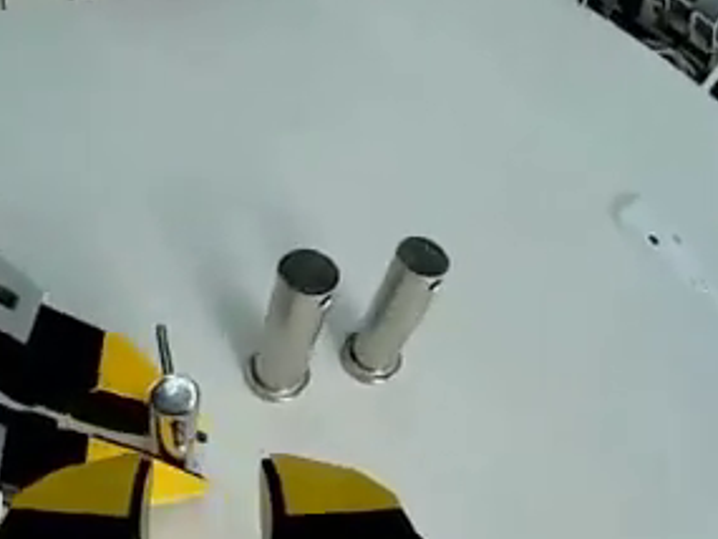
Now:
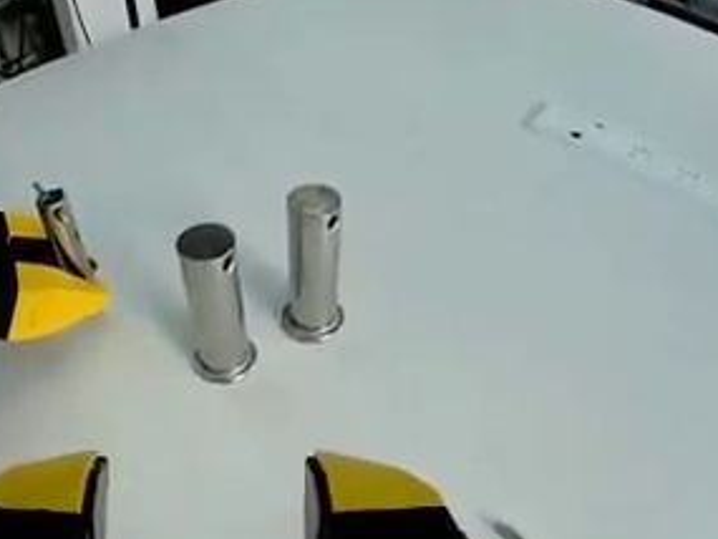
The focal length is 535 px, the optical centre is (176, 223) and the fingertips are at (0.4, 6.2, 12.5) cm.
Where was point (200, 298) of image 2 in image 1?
[283, 323]
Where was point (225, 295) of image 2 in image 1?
[307, 325]
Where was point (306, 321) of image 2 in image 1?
[366, 360]
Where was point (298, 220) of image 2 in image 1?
[400, 273]
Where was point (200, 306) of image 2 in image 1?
[279, 328]
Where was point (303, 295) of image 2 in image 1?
[374, 338]
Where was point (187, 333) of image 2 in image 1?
[248, 339]
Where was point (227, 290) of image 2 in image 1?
[312, 322]
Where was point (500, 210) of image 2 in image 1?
[566, 298]
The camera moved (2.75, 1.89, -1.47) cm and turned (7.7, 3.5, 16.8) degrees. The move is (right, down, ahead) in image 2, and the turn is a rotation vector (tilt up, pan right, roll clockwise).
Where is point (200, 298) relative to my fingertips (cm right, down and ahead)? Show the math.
Same point in image 1: (283, 323)
Lens distortion: small
Without the rotation = (283, 323) rotated by (-7.7, -3.5, -16.8) degrees = (288, 365)
Disparity in x = 288 - 200 = 88 px
Pixels from centre = 288 - 176 = 112 px
Depth = (focal length * move right - pixels from centre * move ahead) / disparity = (535 * 2.75 - 112 * (-1.47)) / 88 = (1471.25 - (-164.64)) / 88 = 1635.89 / 88 = 18.6 cm
Right of the camera = (x - centre x) * depth / focal length = (200 - 176) * 18.6 / 535 = 0.8 cm
Down from the camera = (y - centre y) * depth / focal length = (298 - 223) * 18.6 / 535 = 2.6 cm
From the fingertips = (right, down, depth) - fingertips = (0.8, 2.6, 18.6) - (0.4, 6.2, 12.5) = (0.4, -3.6, 6.1) cm
Between the fingers? no
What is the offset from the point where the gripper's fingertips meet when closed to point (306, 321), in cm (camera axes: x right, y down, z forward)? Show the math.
Same point in image 1: (366, 360)
Lens distortion: too large to triangulate
Estimated depth: about 21.3 cm
Right of the camera: about 5.3 cm
Down from the camera: about 4.0 cm
From the fingertips = (right, down, depth) - fingertips = (5.3, 4.0, 21.3) - (0.4, 6.2, 12.5) = (4.9, -2.2, 8.8) cm
Between the fingers? no
